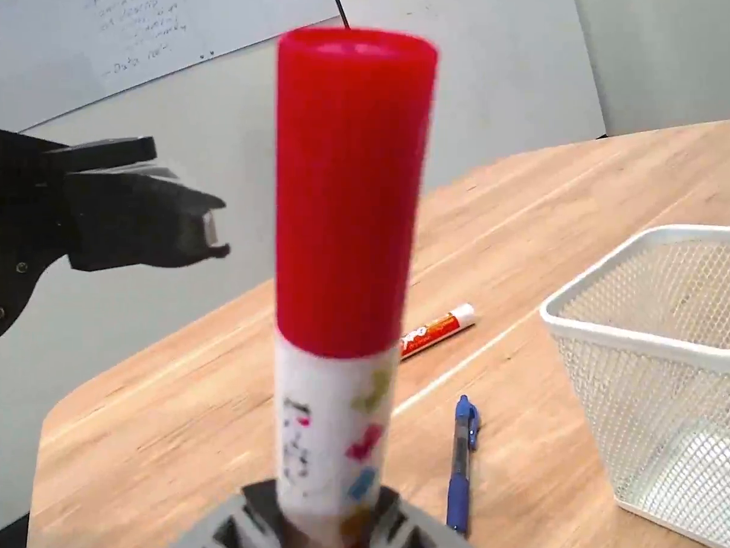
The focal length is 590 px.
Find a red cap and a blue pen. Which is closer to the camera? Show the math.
Red cap: at (355, 90), depth ~ 6.0 cm
Blue pen: at (462, 498), depth ~ 30.6 cm
Comparison: 6.0 < 30.6
Closer to the camera: red cap
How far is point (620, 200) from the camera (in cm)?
64.4
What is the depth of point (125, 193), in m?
0.171
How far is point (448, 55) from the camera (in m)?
2.155
